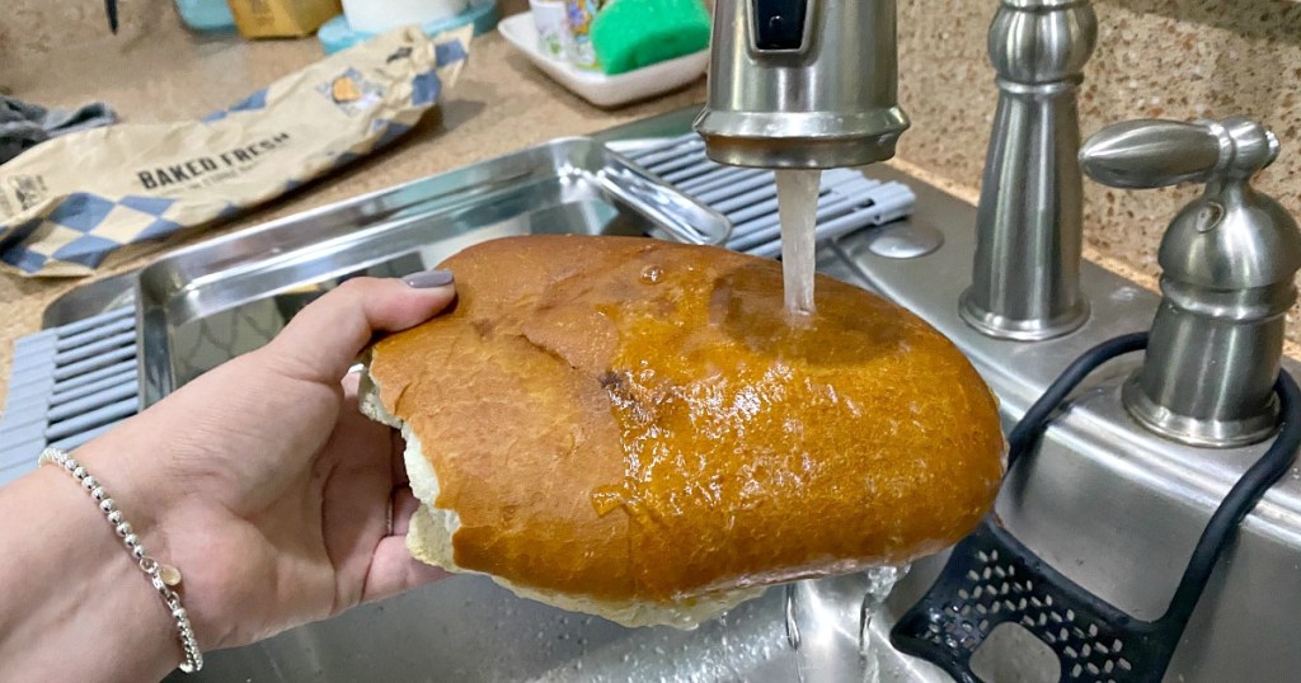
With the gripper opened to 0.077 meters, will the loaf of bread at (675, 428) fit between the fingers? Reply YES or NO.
NO.
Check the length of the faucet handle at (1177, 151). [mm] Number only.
74
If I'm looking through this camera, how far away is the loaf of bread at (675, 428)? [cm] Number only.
48.7
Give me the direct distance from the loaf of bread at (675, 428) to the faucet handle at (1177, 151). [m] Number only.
0.213
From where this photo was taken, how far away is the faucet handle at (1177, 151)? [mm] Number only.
471
